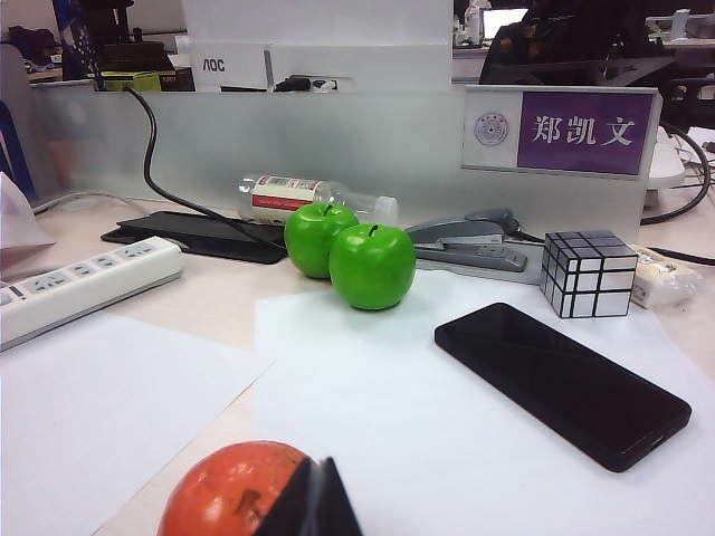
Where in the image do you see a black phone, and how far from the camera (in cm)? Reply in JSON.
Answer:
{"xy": [561, 381], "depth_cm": 35.0}

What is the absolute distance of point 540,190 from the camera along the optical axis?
1.849ft

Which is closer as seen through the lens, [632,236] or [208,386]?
[208,386]

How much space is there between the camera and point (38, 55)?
3561 millimetres

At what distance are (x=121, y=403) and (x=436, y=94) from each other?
1.419 ft

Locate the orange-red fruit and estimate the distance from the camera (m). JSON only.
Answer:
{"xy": [236, 489], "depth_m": 0.207}

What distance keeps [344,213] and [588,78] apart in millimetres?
472

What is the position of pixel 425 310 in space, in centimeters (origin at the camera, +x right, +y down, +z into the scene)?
(5.6, 4.1, 46.4)

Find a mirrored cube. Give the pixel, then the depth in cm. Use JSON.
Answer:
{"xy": [591, 274], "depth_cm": 42.3}

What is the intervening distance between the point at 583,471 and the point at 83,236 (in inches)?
25.75

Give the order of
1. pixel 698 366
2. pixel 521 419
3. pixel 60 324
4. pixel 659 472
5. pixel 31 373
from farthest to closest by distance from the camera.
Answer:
pixel 60 324 > pixel 31 373 > pixel 698 366 > pixel 521 419 > pixel 659 472

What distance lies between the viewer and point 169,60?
3.320 ft

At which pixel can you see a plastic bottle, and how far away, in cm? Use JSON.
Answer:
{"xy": [293, 198], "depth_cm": 62.2}

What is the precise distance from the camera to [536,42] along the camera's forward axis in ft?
7.886

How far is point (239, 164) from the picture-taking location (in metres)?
0.718

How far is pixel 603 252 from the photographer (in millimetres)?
423

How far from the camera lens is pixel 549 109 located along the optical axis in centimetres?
52.1

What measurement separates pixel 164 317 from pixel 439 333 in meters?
0.258

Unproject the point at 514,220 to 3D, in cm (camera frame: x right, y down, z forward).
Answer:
(16.2, -5.0, 54.8)

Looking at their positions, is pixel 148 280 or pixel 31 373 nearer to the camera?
pixel 31 373

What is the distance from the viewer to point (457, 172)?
0.594 m

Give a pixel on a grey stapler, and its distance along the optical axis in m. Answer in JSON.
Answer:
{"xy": [469, 245], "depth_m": 0.537}
